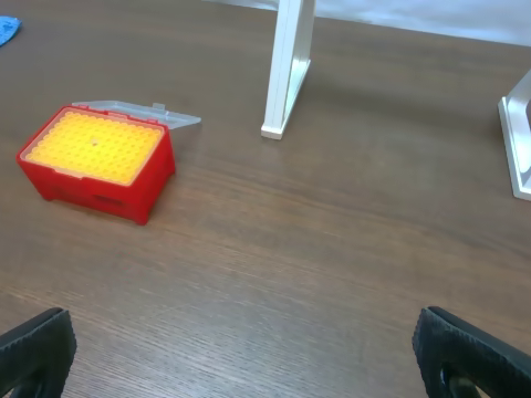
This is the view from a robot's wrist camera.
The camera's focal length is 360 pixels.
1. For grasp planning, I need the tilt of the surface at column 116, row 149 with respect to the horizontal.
1°.
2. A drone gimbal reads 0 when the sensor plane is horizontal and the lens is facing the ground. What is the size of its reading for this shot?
38°.
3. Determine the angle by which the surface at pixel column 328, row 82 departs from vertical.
90°.
